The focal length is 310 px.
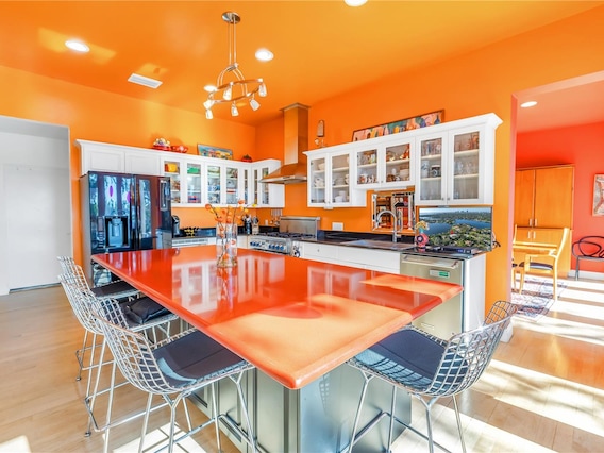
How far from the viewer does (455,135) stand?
9.93 ft

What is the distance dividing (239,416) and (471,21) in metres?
3.47

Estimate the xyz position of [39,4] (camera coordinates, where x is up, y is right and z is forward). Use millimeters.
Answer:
(1803, -2130, 2512)

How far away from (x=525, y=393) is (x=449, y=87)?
9.68 ft

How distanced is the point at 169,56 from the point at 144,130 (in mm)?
1710

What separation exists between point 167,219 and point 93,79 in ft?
6.43

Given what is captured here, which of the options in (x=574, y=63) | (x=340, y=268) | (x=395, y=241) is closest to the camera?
(x=340, y=268)

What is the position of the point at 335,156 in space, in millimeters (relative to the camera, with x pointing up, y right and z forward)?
(952, 461, 4166)

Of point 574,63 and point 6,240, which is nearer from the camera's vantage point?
point 574,63

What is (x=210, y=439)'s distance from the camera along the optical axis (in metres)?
1.72

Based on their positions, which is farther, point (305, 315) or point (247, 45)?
point (247, 45)

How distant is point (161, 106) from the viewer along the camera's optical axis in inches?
189

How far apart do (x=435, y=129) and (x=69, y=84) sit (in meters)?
4.58

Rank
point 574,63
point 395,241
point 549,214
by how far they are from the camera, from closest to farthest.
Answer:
point 574,63 → point 395,241 → point 549,214

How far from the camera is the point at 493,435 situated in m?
1.74

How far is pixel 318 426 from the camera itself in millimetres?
1275

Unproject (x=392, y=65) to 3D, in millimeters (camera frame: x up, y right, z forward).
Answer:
(1823, 1032, 3439)

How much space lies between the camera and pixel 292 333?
954mm

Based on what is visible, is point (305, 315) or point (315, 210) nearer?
point (305, 315)

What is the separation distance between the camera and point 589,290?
4.73 m

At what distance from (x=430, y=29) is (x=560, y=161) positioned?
4.81 metres

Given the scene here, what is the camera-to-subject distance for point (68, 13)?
2.60 metres

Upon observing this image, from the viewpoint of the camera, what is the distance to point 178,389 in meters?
1.14
